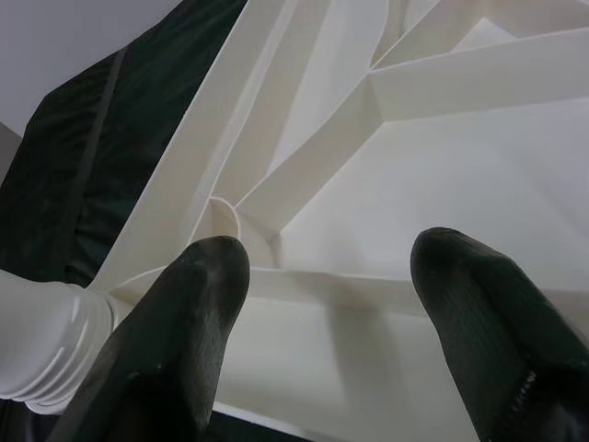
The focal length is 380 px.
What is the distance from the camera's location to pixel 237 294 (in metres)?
0.091

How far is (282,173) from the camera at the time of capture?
0.577 ft

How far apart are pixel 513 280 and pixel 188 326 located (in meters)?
0.058

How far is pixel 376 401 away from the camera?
121 mm

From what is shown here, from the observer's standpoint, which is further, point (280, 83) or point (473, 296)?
point (280, 83)

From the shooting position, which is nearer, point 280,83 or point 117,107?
point 280,83

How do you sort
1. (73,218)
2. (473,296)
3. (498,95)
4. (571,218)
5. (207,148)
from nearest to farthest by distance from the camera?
1. (473,296)
2. (571,218)
3. (498,95)
4. (207,148)
5. (73,218)

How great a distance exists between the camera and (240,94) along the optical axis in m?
0.254

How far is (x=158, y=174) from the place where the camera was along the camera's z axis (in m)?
0.216

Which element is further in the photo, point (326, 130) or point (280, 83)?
point (280, 83)

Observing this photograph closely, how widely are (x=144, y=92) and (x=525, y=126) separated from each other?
33.4cm

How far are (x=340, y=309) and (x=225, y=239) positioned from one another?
7.0cm

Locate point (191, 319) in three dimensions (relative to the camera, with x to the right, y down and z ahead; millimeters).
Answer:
(-18, 18, 65)

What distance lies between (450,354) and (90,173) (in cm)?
33.9

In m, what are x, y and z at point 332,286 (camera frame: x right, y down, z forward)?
(0.014, 0.027, 0.144)

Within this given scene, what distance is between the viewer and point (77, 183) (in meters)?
0.337

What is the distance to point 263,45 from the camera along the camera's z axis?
0.862 ft

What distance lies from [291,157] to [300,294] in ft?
0.205

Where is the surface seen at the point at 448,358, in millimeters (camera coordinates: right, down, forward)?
(34, 31, 83)

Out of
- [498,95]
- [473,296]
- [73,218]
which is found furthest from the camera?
[73,218]

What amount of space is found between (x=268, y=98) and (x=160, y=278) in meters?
0.183

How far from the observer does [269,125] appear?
0.756 ft

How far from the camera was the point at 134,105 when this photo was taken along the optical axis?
0.365m
